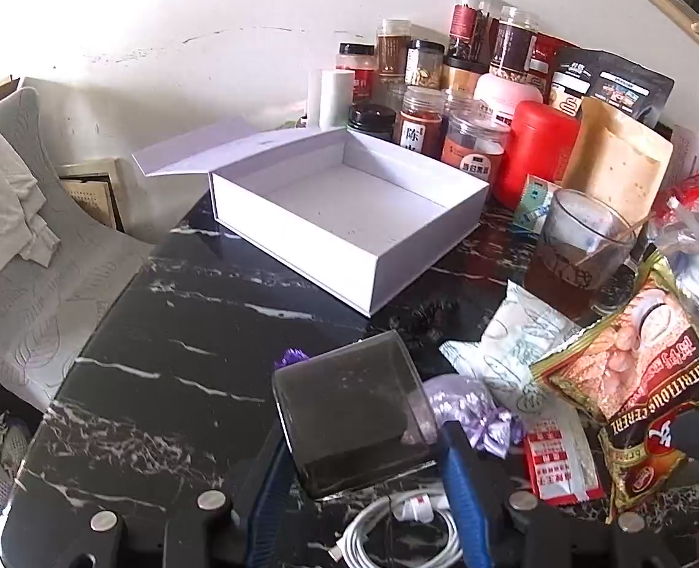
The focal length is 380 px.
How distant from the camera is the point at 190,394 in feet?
0.834

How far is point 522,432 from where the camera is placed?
199 millimetres

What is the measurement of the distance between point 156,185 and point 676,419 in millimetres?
1043

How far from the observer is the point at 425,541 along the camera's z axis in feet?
0.610

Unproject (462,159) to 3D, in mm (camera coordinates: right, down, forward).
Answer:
(151, -172, 483)

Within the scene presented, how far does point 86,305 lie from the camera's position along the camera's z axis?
697 mm

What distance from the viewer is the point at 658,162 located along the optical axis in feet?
1.075

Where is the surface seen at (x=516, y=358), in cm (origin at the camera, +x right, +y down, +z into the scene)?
(11.7, 5.0, 24.4)

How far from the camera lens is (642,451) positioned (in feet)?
0.345

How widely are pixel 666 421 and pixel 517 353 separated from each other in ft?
0.477

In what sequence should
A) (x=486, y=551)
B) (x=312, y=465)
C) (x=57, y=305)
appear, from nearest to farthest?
(x=486, y=551), (x=312, y=465), (x=57, y=305)

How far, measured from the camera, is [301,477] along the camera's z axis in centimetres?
9.8

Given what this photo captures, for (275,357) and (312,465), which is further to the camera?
(275,357)

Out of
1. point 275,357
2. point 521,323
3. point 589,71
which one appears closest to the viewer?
point 521,323

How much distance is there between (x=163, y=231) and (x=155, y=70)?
17.79 inches

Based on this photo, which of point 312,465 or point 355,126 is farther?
point 355,126

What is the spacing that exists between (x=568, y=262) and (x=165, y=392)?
0.348 meters

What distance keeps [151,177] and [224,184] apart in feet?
2.061

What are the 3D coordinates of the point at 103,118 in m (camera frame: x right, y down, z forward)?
(-0.626, -0.441, 0.756)

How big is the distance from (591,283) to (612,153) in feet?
0.759

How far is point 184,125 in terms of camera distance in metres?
0.759

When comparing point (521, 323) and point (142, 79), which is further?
point (142, 79)

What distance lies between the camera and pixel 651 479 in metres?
0.101
